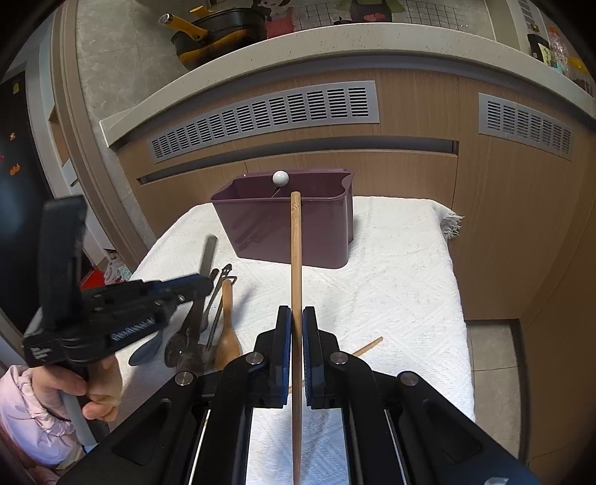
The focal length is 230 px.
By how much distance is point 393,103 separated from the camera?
30.3 cm

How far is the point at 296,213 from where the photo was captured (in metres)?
0.136

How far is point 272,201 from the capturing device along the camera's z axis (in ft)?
0.844

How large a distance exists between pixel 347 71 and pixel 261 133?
20.9cm

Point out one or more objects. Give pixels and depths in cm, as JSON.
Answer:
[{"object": "wooden spoon", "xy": [226, 328], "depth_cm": 24.3}, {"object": "wooden chopstick", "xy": [296, 261], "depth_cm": 13.0}, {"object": "maroon utensil holder", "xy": [283, 231], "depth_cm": 28.3}, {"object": "white-knobbed stick", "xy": [280, 178], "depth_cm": 28.5}]

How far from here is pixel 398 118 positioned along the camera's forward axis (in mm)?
317

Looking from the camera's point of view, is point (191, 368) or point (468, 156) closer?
point (191, 368)

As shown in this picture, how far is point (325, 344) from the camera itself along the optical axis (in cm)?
9.1

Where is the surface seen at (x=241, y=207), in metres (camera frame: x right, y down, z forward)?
(-0.070, -0.057, 0.280)

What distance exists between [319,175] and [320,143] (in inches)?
6.01

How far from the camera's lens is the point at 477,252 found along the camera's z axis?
41.8 centimetres

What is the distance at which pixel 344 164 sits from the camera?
409mm

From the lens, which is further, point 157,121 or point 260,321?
point 157,121

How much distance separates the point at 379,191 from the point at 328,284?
247 mm

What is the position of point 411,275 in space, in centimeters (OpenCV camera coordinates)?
(14.3, 2.7, 26.0)

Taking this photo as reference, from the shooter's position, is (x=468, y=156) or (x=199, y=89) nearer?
(x=468, y=156)

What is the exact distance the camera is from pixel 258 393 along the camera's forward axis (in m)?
0.064

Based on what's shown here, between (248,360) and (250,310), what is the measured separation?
20.0 centimetres
